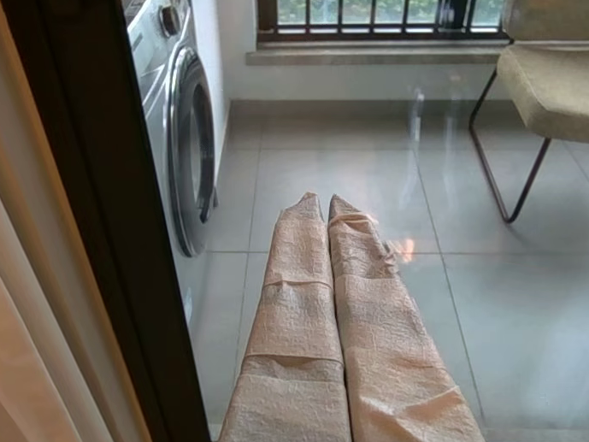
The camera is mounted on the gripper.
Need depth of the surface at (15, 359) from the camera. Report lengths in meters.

Around 0.53 metres

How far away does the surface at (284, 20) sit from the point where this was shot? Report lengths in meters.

Around 1.89 metres

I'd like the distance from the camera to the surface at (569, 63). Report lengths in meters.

Around 1.59 metres

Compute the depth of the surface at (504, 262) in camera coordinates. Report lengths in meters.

Around 1.51 metres

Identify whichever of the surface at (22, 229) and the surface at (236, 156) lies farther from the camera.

The surface at (236, 156)

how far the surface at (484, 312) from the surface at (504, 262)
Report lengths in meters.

Around 0.19 metres

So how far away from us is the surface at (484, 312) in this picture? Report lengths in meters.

Around 1.40 metres

